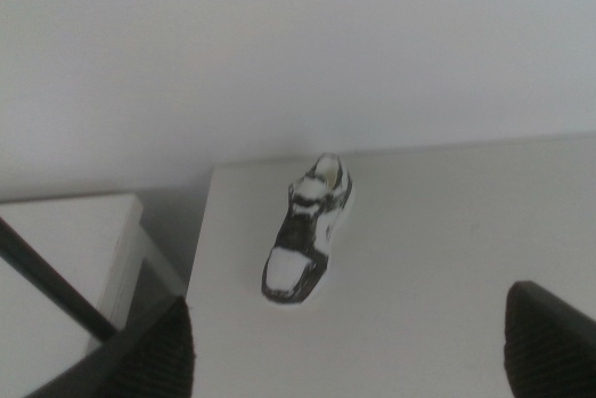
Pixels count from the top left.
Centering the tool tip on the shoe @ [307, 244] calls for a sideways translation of 32 millimeters to the left.
